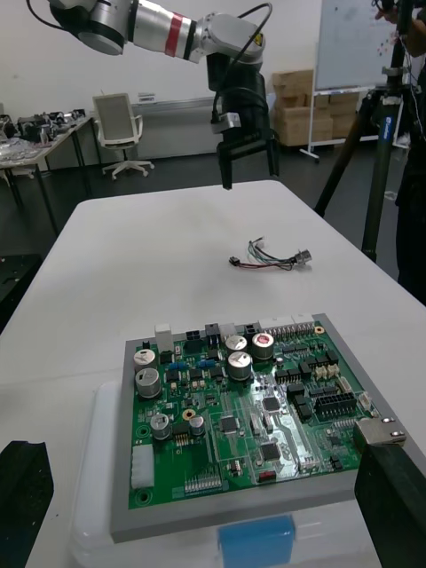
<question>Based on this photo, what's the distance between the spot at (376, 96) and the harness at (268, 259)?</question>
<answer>66.2 centimetres</answer>
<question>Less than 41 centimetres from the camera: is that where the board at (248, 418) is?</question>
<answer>yes</answer>
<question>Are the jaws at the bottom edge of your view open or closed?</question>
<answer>They are open, with a wide gap between them.</answer>
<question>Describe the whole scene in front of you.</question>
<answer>A green circuit board in a grey frame sits at the near end of a long white table, with a small bundle of wires lying further along. Another robot arm with a black gripper hangs over the far part of the table. Behind it are a chair, a cluttered desk, cardboard boxes and a whiteboard, and a tripod stands on the right.</answer>
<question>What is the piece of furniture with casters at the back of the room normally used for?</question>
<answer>It is an office chair, used for sitting on, usually at a desk.</answer>
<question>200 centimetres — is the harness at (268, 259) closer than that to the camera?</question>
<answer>yes</answer>
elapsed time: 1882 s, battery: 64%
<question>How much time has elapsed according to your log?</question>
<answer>The elapsed time is 1882 s.</answer>
